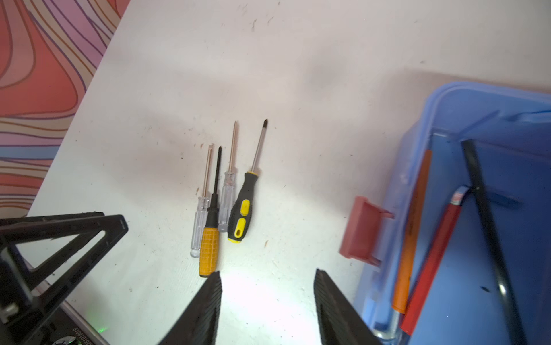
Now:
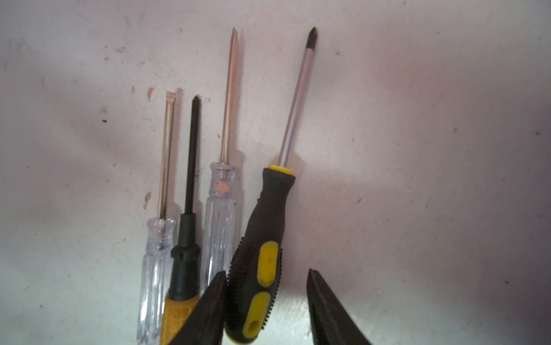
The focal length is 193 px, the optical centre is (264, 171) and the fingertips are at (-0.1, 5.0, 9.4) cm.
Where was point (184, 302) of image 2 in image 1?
[211, 228]
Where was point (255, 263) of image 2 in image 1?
[240, 207]
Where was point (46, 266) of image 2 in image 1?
[149, 224]
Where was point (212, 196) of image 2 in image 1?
[224, 184]
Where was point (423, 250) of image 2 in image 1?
[311, 205]
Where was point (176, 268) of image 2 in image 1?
[208, 215]
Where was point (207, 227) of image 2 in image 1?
[222, 200]
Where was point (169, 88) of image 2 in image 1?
[209, 143]
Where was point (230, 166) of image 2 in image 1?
[232, 172]
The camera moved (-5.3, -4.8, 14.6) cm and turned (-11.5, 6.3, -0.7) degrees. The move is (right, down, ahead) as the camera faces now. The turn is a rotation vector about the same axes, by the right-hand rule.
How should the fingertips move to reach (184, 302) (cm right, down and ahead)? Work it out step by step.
In image 1: (211, 228)
Lens distortion: small
Without the rotation = (211, 228) rotated by (11.5, -6.3, 0.7) degrees = (189, 188)
Parallax in y = 188 - 302 = -114 px
Pixels from centre = 188 - 171 = 17 px
Depth = (focal length × move down - pixels from centre × move ahead) / parallax = (193 × (-4.8) - 17 × 14.6) / (-114) = (-926.4 - 248.2) / (-114) = -1174.6 / (-114) = 10.3 cm
Right of the camera ≈ -4.3 cm
Down from the camera ≈ 6.5 cm
Offset = (right, down, depth) - fingertips = (-4.3, 6.5, 10.3) - (-0.1, 5.0, 9.4) = (-4.2, 1.5, 0.9) cm
Between the fingers? maybe
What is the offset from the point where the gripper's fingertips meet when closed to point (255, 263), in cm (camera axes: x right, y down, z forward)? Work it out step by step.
In image 1: (240, 207)
Lens distortion: small
Without the rotation = (240, 207) rotated by (11.5, -6.3, 0.7) degrees = (218, 168)
Parallax in y = 168 - 263 = -95 px
Pixels from centre = 168 - 171 = -3 px
Depth = (focal length × move down - pixels from centre × move ahead) / parallax = (193 × (-4.8) - (-3) × 14.6) / (-95) = (-926.4 - (-43.8)) / (-95) = -882.6 / (-95) = 9.3 cm
Right of the camera ≈ -0.4 cm
Down from the camera ≈ 4.1 cm
Offset = (right, down, depth) - fingertips = (-0.4, 4.1, 9.3) - (-0.1, 5.0, 9.4) = (-0.3, -0.9, -0.1) cm
Between the fingers? yes
